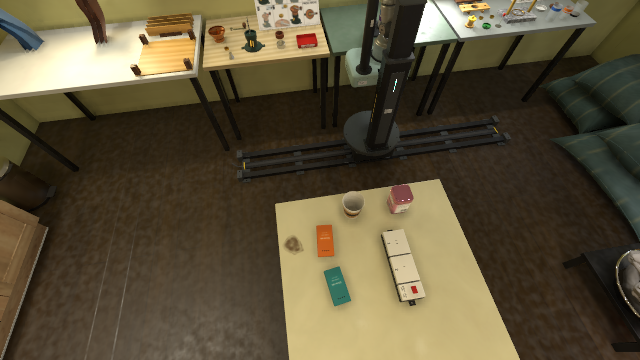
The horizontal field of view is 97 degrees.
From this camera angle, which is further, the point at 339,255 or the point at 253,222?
the point at 253,222

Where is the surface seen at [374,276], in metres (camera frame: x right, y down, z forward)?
(0.208, 0.369, 1.086)

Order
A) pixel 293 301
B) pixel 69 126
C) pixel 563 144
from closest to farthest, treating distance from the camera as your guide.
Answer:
pixel 293 301 < pixel 563 144 < pixel 69 126

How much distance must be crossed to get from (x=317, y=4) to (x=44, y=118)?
256.9 cm

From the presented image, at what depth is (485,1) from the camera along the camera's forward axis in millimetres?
2103

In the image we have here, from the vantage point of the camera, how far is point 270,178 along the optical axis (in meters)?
2.201

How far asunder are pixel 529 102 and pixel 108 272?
360.8 cm

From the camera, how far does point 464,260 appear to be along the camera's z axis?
3.651 feet

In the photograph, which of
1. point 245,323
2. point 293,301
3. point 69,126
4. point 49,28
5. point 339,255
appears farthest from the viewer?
point 69,126

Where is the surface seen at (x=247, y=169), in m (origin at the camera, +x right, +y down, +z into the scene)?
(-0.570, -0.083, 2.232)

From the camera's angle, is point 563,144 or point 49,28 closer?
point 49,28

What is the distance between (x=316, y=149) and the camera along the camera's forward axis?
233.1 centimetres

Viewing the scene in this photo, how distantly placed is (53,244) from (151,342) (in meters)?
1.037

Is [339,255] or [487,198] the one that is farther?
[487,198]

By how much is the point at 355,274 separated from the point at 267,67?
1.981m

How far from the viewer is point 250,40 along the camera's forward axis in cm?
177.5

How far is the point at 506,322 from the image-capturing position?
1.667m

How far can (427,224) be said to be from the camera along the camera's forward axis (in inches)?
46.94

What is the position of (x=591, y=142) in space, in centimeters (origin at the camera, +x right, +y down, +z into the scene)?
(204.2, -28.2, 213.7)

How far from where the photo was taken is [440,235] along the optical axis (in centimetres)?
116.7

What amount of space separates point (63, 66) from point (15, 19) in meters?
0.383

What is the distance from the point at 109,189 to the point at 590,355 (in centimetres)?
329.1

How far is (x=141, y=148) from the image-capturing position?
2.369 meters
